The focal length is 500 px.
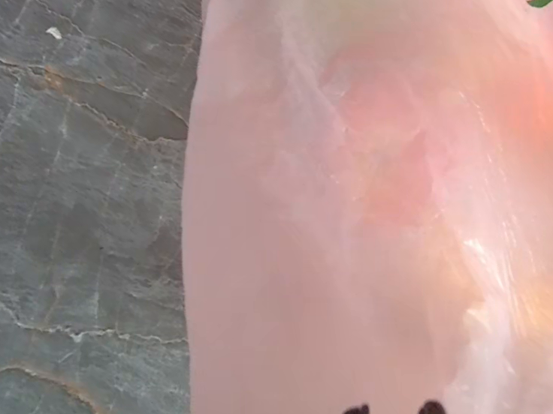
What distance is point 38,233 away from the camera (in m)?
0.222

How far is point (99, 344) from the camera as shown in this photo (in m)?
0.221

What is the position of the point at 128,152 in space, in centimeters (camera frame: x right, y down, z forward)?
(-6.0, -2.3, 23.6)

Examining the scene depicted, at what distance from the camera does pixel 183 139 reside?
0.243 meters

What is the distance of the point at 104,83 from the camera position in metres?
0.238

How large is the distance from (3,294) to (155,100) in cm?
8.9

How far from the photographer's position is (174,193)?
9.37 inches

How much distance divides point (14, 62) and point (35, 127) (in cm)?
2.7

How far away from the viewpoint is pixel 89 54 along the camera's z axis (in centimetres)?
23.9

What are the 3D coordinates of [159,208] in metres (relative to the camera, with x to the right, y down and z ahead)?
(-0.047, -0.001, 0.235)

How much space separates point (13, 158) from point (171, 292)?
7.7cm

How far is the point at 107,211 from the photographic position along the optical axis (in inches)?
9.05

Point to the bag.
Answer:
(457, 179)

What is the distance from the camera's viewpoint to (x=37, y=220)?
0.223m

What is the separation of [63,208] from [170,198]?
1.54 inches
